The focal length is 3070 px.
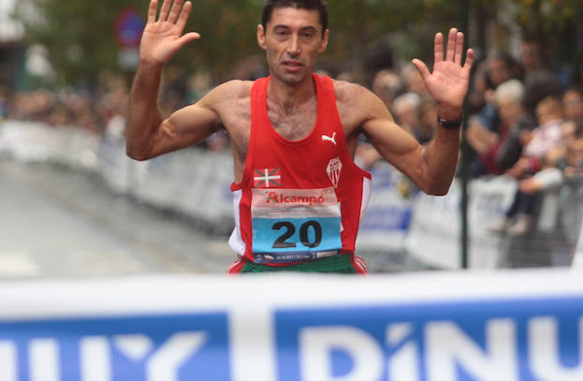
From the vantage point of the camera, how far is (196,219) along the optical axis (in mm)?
39304

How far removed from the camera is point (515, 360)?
655 cm

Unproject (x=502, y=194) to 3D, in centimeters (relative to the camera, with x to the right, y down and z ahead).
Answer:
(149, 3, 2170)

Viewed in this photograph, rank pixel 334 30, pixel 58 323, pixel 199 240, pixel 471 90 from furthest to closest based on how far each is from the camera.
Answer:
pixel 334 30 > pixel 199 240 > pixel 471 90 > pixel 58 323

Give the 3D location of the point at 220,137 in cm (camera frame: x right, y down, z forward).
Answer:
(-87, -65, 3762)

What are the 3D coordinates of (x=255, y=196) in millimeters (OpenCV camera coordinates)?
(-121, 19, 10179)

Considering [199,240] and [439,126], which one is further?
[199,240]

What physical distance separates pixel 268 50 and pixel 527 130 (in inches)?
498

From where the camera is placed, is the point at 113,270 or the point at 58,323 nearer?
the point at 58,323

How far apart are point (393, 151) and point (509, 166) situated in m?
12.2

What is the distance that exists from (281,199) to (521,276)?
358 centimetres

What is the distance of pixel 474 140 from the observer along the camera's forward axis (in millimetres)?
23560

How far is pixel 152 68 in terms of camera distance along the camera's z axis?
991 centimetres

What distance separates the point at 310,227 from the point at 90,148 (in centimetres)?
5095

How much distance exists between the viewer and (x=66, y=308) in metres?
6.52

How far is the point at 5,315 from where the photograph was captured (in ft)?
21.5

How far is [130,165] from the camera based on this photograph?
157 feet

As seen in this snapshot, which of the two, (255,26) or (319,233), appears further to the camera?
(255,26)

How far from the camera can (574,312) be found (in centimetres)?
651

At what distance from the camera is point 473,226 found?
74.3ft

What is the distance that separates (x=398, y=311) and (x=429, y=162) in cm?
316

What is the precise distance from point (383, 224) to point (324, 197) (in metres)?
16.5

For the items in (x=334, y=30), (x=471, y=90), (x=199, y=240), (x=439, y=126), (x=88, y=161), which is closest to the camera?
(x=439, y=126)
